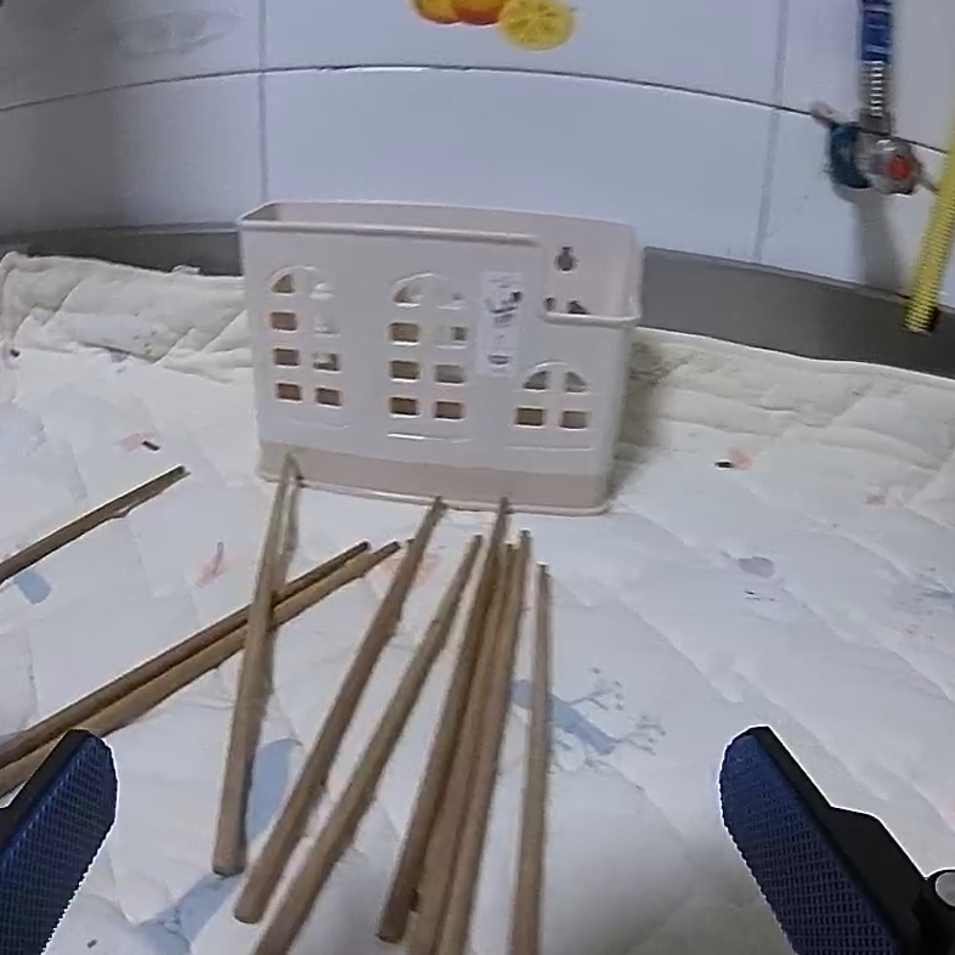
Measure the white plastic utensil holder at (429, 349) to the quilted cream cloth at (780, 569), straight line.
8.1 in.

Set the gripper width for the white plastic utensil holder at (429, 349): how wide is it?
7.4 in.

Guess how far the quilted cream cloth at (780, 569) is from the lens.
13.6 in.

